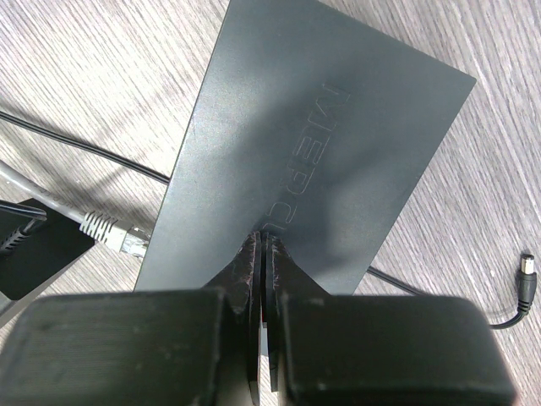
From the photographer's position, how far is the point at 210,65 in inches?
5.03

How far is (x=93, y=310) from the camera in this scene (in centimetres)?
3.3

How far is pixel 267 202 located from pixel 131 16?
0.102 m

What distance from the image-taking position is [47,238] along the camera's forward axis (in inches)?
6.06

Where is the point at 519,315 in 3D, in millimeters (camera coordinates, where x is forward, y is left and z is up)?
(188, -142, -65)

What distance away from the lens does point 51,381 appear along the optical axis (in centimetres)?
2.9

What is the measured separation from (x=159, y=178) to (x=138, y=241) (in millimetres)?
33

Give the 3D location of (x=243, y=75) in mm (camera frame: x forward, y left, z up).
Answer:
(128, 11, 49)

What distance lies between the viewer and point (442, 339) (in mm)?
32

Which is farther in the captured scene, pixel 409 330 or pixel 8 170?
pixel 8 170

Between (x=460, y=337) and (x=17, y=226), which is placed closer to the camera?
(x=460, y=337)

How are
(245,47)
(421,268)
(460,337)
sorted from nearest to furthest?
1. (460,337)
2. (245,47)
3. (421,268)

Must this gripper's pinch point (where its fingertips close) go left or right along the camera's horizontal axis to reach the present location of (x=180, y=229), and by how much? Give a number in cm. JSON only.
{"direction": "left", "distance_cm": 3.8}

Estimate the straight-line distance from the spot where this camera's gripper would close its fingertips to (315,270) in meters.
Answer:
0.027

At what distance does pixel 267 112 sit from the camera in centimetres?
13.3

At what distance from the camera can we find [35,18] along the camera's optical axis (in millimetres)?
145

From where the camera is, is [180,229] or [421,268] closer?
[180,229]

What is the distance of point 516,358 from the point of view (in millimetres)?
205

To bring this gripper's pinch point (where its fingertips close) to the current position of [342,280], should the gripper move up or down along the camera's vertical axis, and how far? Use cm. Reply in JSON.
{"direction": "down", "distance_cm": 1.8}

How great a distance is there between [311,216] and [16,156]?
152 millimetres

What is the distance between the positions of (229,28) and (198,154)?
0.164 feet

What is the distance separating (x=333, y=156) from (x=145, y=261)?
0.098 m

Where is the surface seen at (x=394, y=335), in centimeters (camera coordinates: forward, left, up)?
(3.2, -1.2, -1.3)

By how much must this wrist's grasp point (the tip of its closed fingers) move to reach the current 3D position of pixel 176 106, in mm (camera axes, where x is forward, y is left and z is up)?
(8, 43, 64)

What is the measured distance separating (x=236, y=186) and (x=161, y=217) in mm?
37

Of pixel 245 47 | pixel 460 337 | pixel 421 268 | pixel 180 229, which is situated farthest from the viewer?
pixel 421 268

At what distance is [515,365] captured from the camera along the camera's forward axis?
20.7cm
